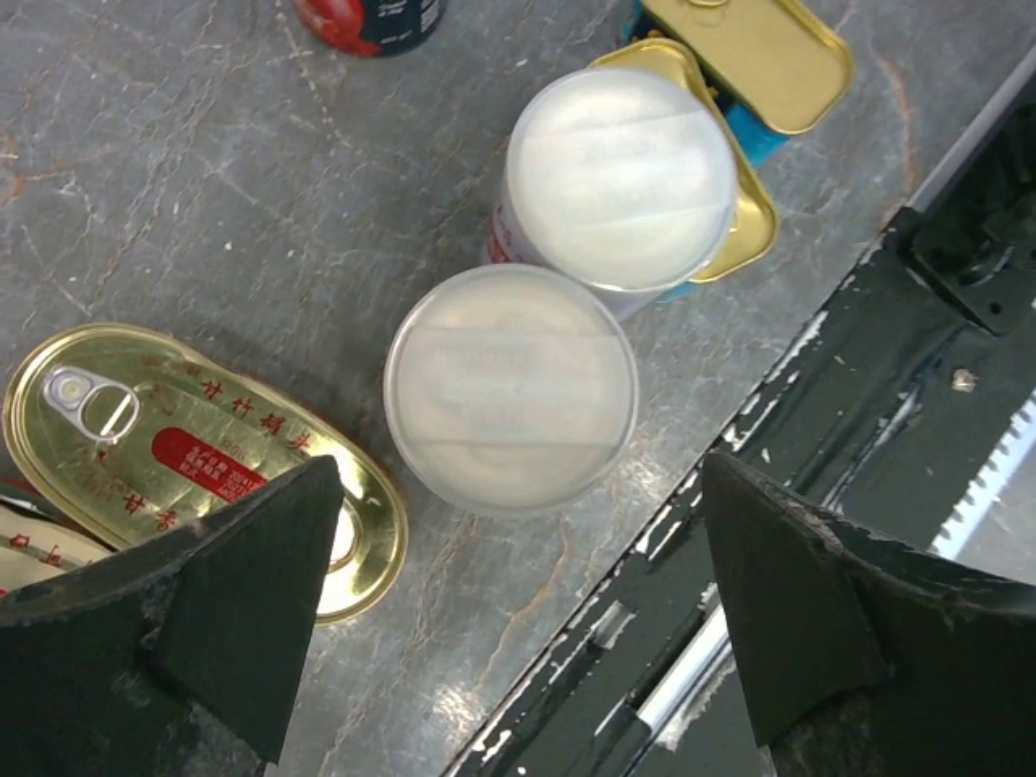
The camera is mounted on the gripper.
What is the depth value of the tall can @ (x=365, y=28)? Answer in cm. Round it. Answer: 27 centimetres
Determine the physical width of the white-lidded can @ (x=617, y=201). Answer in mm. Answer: 64 millimetres
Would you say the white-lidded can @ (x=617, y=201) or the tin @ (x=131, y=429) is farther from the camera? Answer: the tin
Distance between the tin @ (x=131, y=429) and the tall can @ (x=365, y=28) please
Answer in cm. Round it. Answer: 19 centimetres
